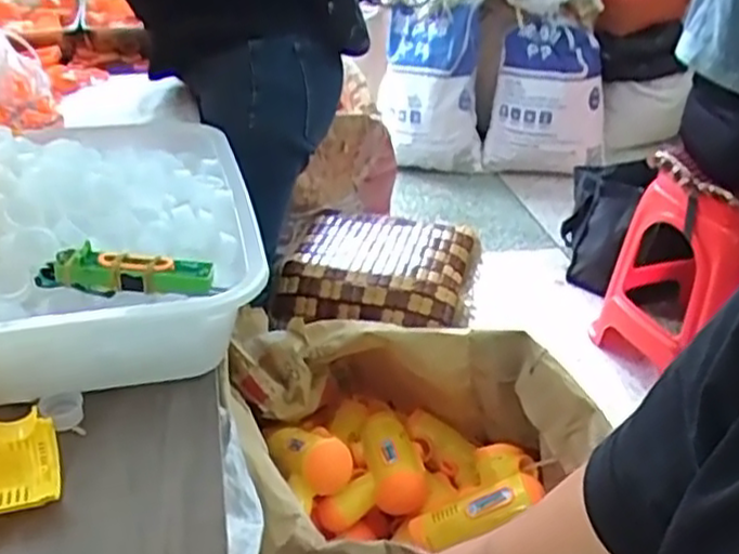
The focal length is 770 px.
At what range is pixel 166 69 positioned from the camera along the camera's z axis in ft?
3.69

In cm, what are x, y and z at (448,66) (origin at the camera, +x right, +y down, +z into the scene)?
(25.0, -67.0, 243.4)

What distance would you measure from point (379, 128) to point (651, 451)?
124.0 cm

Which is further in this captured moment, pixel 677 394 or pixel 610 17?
pixel 610 17

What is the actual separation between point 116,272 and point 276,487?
10.48 inches

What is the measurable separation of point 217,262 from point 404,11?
6.563 ft

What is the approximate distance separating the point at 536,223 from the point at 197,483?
6.284 feet

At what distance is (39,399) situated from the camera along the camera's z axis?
1.822 ft

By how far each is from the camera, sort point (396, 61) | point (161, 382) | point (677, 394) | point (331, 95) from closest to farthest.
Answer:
point (677, 394) < point (161, 382) < point (331, 95) < point (396, 61)

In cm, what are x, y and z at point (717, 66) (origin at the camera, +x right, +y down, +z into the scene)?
(61.7, -37.3, 135.5)

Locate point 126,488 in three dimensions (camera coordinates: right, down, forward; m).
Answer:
(-0.158, 0.138, 0.497)

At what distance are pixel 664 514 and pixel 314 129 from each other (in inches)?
35.65

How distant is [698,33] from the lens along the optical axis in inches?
54.88

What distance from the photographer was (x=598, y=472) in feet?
1.07

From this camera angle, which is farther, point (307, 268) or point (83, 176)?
point (307, 268)

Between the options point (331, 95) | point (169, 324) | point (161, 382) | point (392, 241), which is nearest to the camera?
point (169, 324)

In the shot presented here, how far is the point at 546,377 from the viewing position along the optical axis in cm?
78.4

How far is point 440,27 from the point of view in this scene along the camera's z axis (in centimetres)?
238.8

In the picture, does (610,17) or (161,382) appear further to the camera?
(610,17)

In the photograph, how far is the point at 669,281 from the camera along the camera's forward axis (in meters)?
1.86

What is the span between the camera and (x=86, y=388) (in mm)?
563

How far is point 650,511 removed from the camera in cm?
29.2

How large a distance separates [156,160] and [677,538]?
21.98 inches
